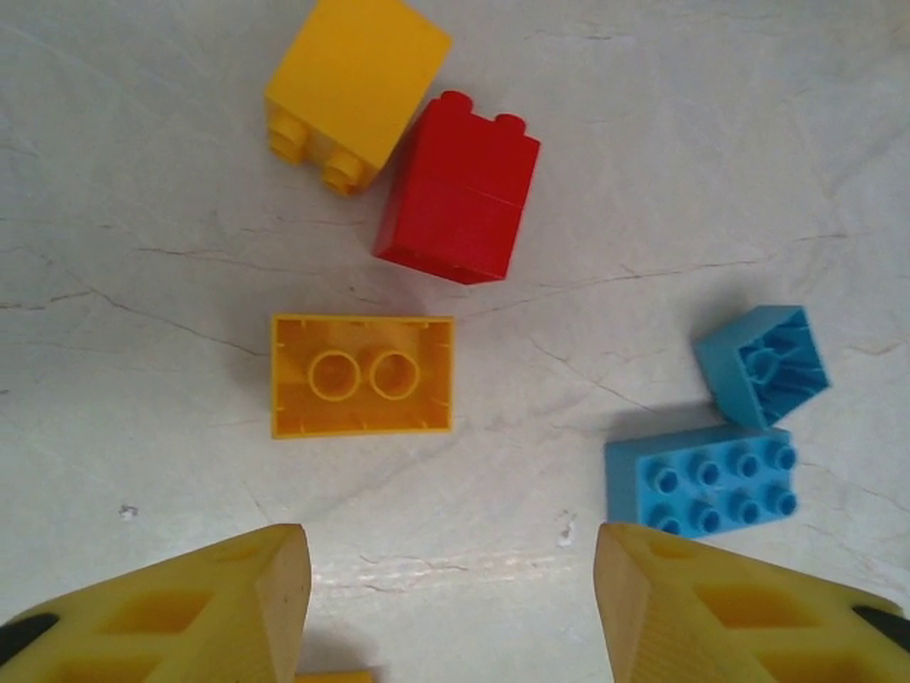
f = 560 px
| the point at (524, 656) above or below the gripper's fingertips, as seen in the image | below |
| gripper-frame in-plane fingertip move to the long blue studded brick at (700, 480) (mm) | right: 81, then down: 45 |
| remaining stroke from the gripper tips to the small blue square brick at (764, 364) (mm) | 105 |
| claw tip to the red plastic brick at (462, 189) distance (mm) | 88 |
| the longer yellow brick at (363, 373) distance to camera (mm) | 149 |
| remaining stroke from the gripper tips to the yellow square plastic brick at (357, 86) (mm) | 78 |
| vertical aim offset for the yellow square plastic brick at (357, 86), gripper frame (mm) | up: 69 |
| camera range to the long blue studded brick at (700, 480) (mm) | 178 |
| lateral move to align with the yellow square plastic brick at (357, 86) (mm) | left: 22 |
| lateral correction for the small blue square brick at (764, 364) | right |
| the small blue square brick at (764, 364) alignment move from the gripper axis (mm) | right: 112, then down: 21 |
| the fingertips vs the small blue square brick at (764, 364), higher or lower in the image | lower |
